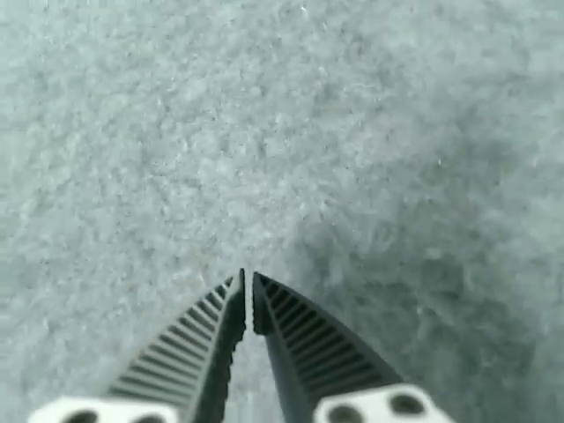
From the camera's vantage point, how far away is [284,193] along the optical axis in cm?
17.5

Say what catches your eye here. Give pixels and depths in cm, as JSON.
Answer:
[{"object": "grey carpeted table", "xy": [352, 133], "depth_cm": 17.7}]

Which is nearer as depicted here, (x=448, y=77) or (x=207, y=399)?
(x=207, y=399)

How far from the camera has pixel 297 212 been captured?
17.2 cm

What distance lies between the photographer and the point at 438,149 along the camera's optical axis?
17.0 cm

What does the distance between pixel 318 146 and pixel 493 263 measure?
0.085 meters

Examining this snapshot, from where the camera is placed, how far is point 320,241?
168mm

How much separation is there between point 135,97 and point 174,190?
0.174ft

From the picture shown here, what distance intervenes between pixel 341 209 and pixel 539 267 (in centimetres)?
7.8

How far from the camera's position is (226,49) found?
193 mm

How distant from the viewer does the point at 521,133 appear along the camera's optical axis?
0.166 metres

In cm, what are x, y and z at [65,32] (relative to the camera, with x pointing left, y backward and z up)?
(11.0, -21.4, 9.4)

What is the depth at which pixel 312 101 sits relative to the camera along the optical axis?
0.601 ft

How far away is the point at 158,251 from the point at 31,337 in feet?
0.226

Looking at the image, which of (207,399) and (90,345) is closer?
(207,399)

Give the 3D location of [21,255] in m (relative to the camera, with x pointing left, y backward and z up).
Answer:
(0.117, -0.188, -0.022)

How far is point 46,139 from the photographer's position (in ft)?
0.656
